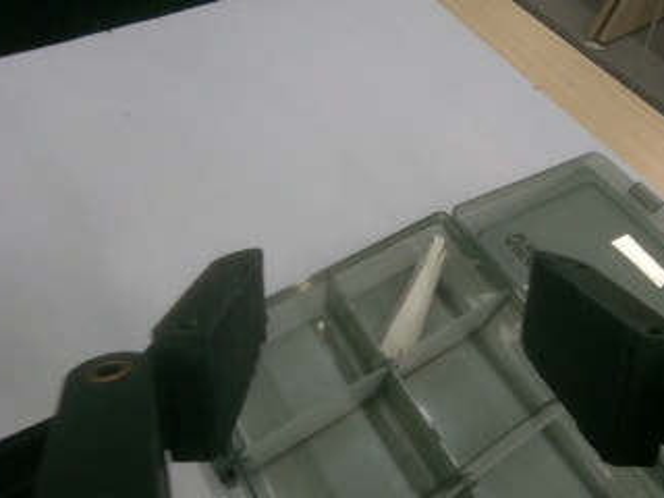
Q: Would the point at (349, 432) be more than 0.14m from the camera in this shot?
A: yes
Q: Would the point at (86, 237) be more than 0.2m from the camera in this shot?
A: yes
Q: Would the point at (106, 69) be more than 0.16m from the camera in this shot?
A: yes
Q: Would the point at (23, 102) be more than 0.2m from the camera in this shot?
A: yes
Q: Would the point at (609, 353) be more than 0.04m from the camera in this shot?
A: yes
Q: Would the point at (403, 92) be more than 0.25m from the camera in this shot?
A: yes
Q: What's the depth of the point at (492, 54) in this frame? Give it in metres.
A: Roughly 0.342m.
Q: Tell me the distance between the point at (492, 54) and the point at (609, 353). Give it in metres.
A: About 0.330m apart.
